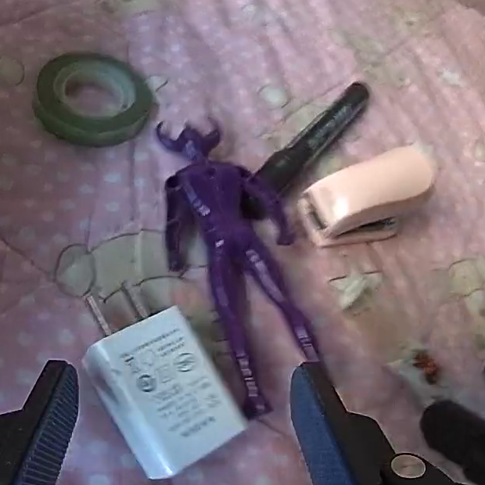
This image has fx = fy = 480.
The physical width of the white charger at pixel <167, 401> comes out to 0.032 m.
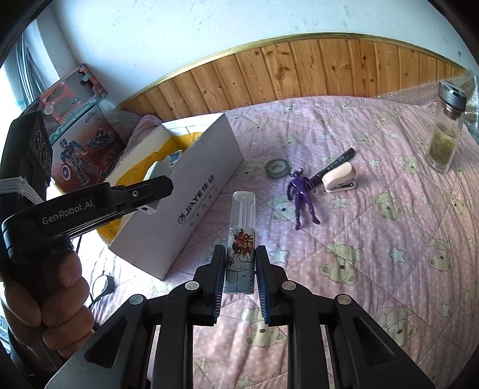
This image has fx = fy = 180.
The physical width of the tape roll at pixel <277, 168> comes out to 0.050 m.
